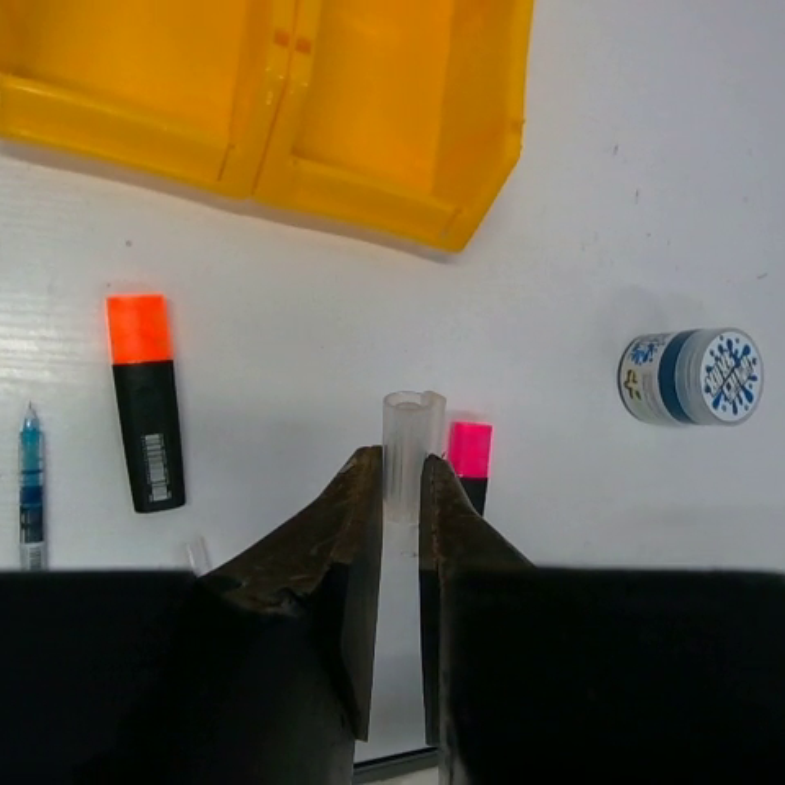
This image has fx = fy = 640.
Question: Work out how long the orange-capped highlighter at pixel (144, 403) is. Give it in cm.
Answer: 10 cm.

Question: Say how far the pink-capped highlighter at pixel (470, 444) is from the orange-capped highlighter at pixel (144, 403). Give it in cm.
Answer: 18 cm.

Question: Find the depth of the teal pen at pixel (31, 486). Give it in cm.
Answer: 29 cm.

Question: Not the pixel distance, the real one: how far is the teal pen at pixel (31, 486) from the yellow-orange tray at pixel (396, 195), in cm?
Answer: 22 cm.

